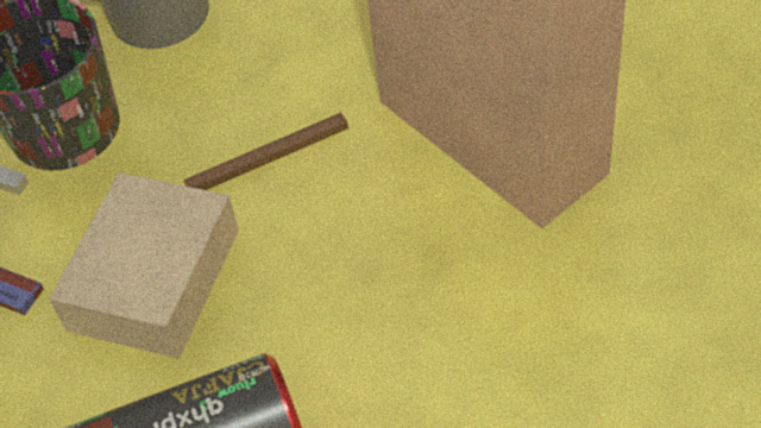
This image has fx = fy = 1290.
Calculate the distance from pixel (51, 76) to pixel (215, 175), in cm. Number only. 14.7
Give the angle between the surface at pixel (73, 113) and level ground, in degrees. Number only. 86
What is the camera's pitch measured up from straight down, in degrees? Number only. 37
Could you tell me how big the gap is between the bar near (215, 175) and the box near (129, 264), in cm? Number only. 1.7
